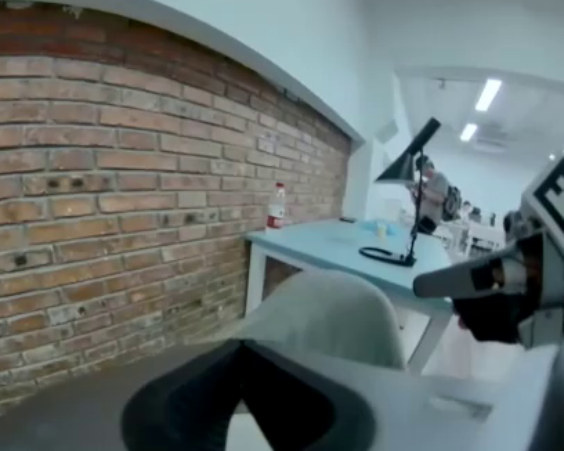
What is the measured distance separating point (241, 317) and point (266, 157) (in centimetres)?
78.4

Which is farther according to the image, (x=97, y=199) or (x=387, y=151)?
(x=387, y=151)

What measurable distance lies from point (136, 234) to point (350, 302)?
0.587 meters

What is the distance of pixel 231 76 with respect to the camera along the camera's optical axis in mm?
674

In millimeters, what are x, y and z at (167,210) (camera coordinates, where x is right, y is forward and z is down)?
(-344, 574, -49)

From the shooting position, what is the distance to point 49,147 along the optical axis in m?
0.277

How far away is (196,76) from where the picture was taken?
1.847 feet

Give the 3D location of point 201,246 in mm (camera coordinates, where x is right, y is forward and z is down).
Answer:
(-287, 704, 76)

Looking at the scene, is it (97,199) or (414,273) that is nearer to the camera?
(97,199)

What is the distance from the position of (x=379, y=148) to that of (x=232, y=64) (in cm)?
163.4

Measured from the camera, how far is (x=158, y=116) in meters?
0.493

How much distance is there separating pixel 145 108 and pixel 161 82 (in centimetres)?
9.7

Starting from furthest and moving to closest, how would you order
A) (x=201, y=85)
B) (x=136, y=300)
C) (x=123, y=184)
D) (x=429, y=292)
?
(x=201, y=85), (x=136, y=300), (x=123, y=184), (x=429, y=292)

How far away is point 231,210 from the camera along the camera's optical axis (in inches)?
31.44

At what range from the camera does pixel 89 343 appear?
39.6 centimetres

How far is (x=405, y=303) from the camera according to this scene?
547 mm

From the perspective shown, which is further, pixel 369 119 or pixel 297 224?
pixel 369 119

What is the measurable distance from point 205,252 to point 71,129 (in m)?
0.568

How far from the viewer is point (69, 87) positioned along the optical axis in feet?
0.929

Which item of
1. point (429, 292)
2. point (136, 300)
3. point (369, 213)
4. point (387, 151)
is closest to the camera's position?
point (429, 292)

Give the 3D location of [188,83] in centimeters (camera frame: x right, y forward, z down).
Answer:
(-27.0, 54.5, -45.3)

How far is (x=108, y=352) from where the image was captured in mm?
448

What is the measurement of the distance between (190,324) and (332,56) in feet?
5.005
